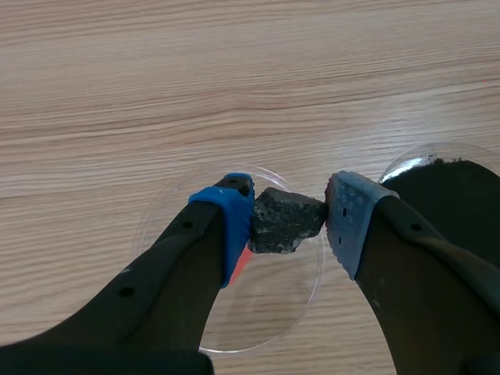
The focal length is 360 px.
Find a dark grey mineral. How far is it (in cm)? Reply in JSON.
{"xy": [286, 218], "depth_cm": 14.1}
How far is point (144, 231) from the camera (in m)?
0.190
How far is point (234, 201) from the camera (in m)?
0.120
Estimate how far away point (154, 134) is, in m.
0.212
